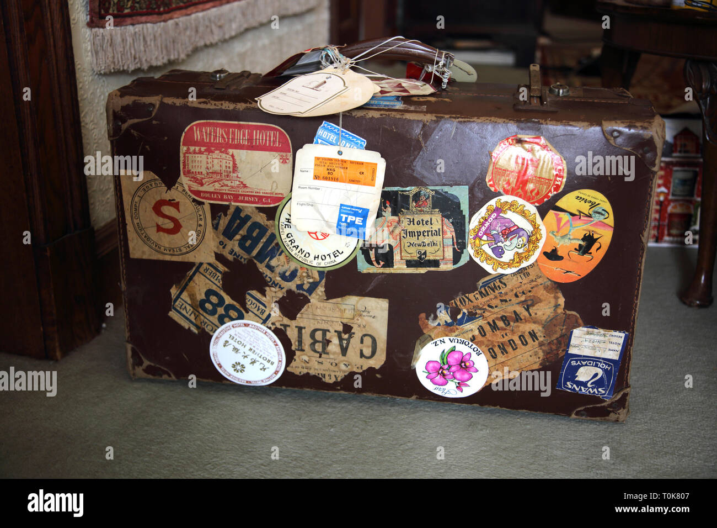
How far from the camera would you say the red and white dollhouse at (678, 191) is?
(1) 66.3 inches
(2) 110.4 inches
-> (1)
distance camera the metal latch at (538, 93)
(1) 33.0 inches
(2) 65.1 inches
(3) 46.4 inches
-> (3)
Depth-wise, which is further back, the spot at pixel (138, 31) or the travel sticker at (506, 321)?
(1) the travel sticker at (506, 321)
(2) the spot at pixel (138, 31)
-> (2)
